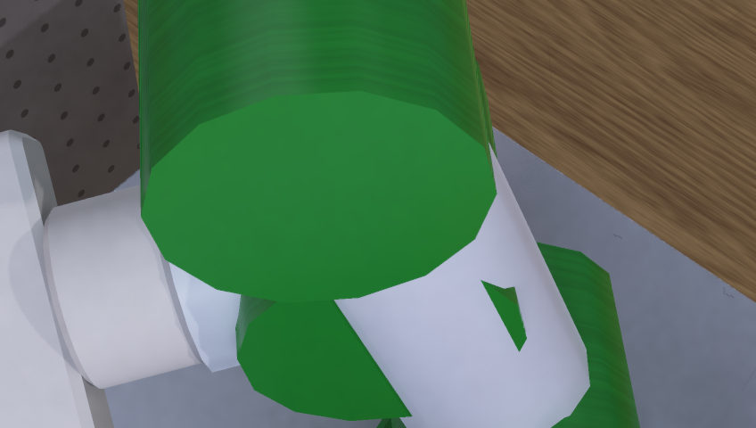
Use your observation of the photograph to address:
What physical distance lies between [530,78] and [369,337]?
1263 millimetres

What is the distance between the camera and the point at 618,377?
2.353 feet

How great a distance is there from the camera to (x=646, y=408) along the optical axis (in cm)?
85.7

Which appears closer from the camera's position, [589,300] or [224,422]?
[589,300]

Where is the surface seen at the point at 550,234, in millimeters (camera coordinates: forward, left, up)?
(917, -89, -11)

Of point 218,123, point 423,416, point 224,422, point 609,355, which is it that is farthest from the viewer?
point 224,422

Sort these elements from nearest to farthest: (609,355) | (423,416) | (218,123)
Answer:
(218,123) < (423,416) < (609,355)

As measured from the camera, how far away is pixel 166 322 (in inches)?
24.84

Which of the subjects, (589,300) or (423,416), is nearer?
(423,416)

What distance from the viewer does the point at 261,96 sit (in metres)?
0.472

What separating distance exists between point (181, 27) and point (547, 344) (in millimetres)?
215

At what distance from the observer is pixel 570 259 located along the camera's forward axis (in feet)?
2.416

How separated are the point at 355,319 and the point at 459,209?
0.097 m

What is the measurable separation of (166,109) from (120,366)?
17.3 centimetres

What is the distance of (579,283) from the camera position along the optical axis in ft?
2.397

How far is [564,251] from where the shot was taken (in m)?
0.737

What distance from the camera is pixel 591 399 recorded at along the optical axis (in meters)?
0.696

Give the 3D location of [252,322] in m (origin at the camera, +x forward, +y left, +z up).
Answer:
(0.605, 0.043, -0.037)

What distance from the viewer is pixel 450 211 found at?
20.46 inches

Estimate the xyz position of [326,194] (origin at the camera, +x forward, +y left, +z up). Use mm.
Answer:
(507, 15, 5)

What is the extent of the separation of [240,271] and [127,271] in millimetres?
104

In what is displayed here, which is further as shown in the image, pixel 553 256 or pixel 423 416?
pixel 553 256

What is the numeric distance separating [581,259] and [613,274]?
0.167 meters
